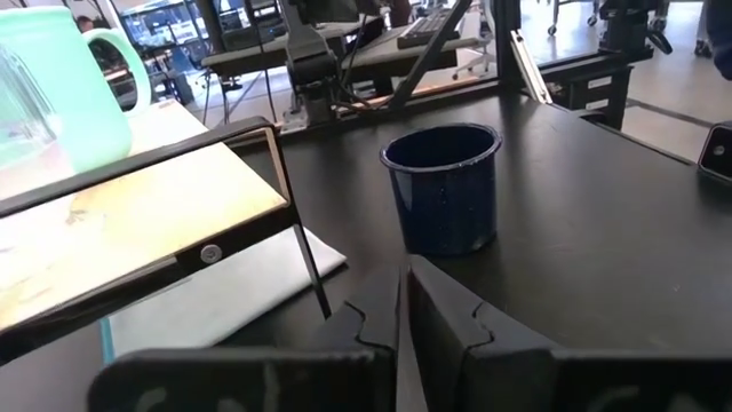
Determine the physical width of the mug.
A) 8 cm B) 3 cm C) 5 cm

A

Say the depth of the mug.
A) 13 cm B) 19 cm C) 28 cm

C

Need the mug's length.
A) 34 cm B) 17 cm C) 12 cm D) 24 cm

C

